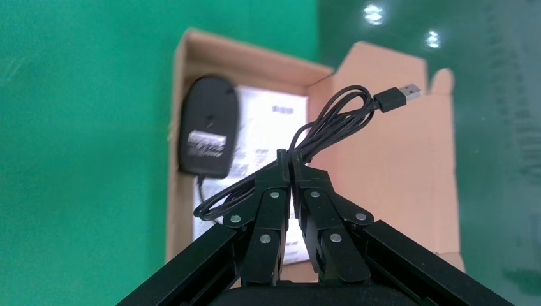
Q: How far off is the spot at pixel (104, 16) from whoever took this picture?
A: 265 mm.
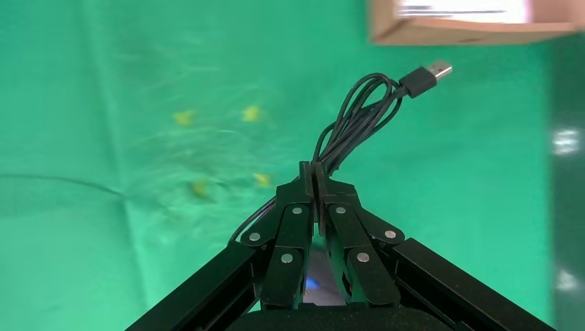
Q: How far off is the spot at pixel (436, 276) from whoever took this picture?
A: 82 mm.
